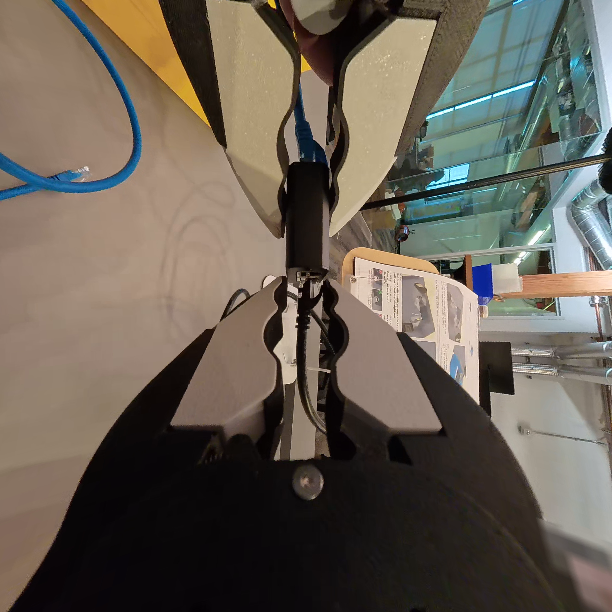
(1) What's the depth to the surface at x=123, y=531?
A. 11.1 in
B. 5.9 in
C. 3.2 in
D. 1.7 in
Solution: D. 1.7 in
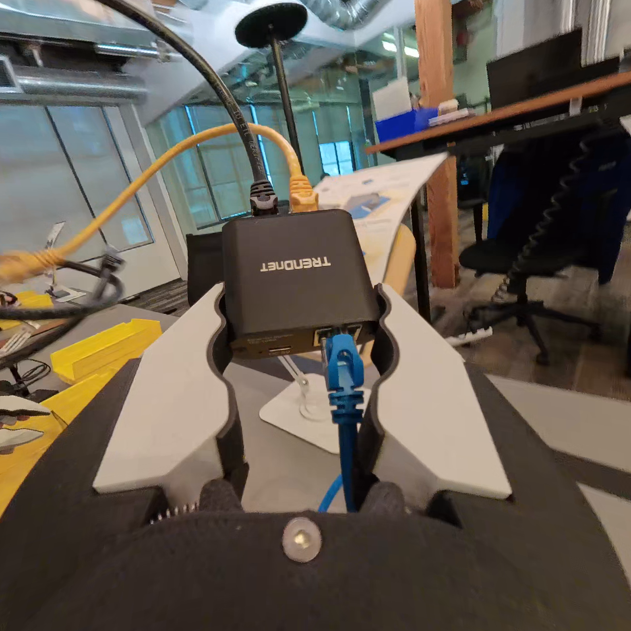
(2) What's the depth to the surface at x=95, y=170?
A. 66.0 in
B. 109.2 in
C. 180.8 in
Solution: C. 180.8 in
